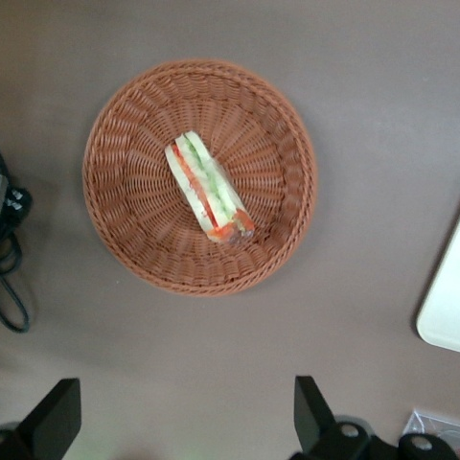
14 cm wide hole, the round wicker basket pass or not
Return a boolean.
False

